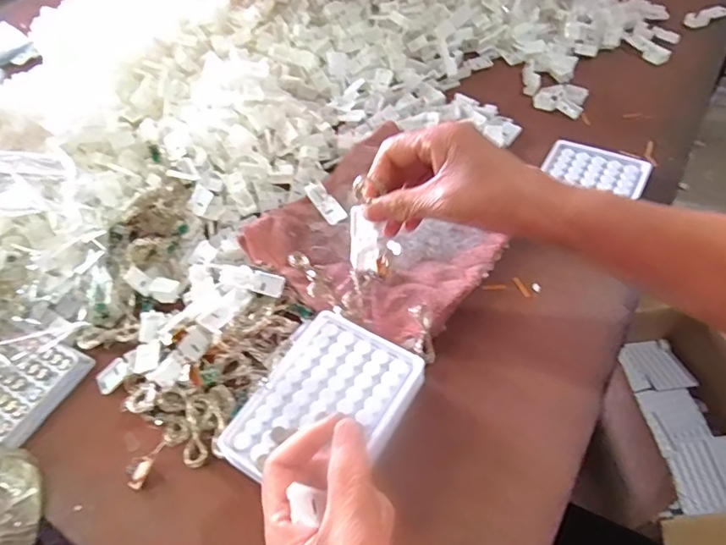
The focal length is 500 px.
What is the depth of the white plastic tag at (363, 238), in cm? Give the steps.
Edges: (361, 204), (361, 271)
True span ~ 4.8 cm
Span in the image = 271 - 204 = 67 px
Depth = focal length * true span / span in the image = 500 * 4.8 / 67 = 35.8 cm
